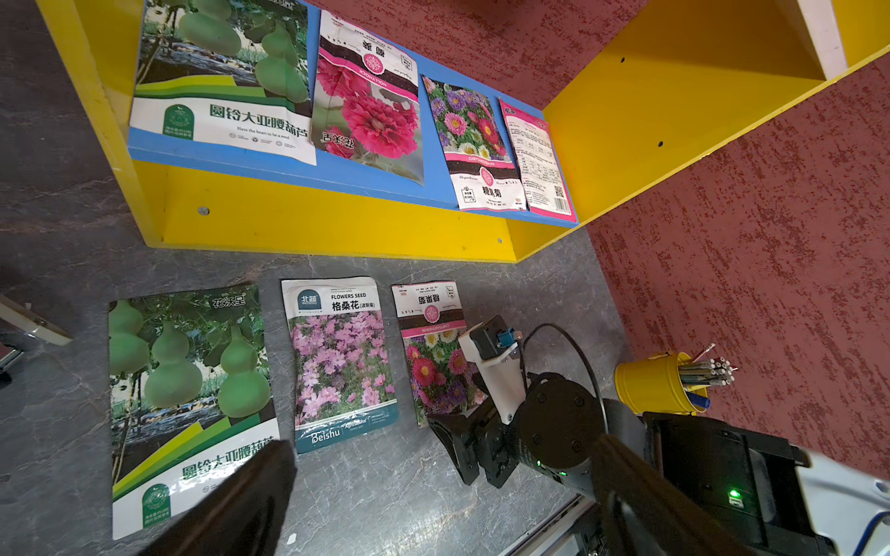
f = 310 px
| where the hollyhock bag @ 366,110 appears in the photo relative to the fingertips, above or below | above |
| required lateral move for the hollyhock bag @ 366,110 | left |
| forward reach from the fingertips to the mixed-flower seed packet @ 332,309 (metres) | 0.250 |
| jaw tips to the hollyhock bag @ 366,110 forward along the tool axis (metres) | 0.281 |
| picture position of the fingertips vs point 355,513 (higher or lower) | higher |
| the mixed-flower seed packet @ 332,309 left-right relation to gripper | left |
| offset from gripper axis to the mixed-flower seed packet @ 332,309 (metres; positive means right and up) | (-0.129, -0.112) |
